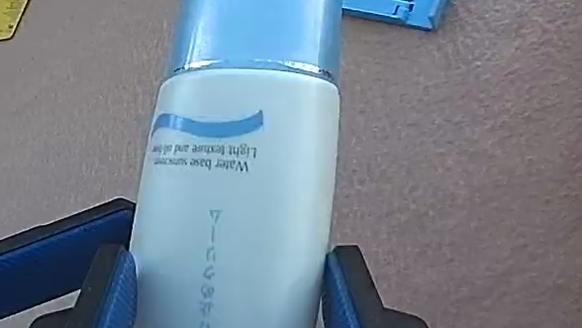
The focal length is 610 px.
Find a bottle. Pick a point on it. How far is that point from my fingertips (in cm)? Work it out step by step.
Where the fingertips would meet: pixel (231, 273), depth ≈ 12.9 cm
Bottle: pixel (239, 169), depth ≈ 11.4 cm
Forward = object depth − fingertip depth = 11.4 − 12.9 = -1.5 cm
Right of the fingertips ≈ 0.1 cm
Down from the fingertips ≈ -2.4 cm
Straight-line distance = √(forward² + right² + down²) = √((-1.5)² + 0.1² + (-2.4)²) = 2.8 cm
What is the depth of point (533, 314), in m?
0.168
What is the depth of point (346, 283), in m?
0.104
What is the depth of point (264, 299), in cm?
10.8
